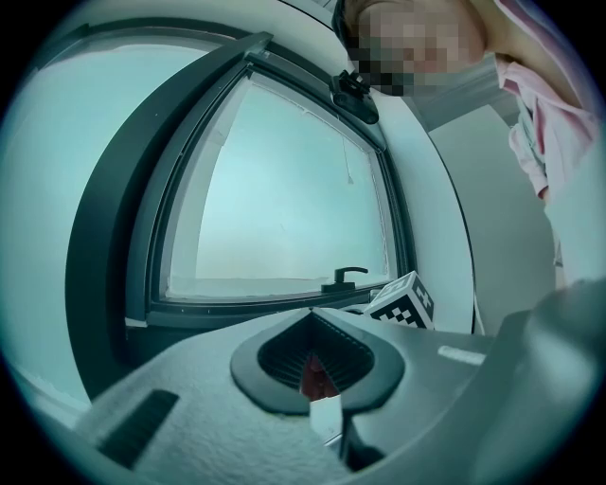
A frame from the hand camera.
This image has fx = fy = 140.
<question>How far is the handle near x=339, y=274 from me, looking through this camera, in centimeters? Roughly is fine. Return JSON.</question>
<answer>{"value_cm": 38}</answer>
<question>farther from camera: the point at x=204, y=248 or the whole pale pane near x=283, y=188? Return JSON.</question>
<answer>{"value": "whole pale pane near x=283, y=188"}</answer>
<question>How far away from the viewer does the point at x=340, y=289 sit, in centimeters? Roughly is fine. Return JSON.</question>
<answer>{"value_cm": 36}</answer>
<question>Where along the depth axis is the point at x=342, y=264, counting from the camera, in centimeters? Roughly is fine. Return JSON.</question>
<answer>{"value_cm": 43}</answer>
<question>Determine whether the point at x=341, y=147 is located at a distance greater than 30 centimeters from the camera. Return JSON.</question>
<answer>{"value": true}</answer>
